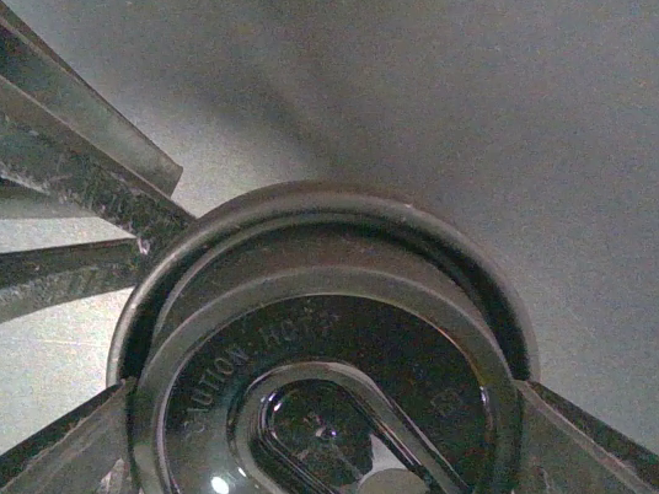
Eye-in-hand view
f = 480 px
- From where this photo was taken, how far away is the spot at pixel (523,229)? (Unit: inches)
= 7.6
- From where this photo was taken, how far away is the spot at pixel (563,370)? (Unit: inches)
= 7.9
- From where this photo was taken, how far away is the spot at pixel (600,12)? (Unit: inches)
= 7.2
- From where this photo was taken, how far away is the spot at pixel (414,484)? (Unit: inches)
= 3.4
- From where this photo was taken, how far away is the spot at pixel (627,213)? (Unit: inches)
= 7.6
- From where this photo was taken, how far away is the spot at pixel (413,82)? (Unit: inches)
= 7.4
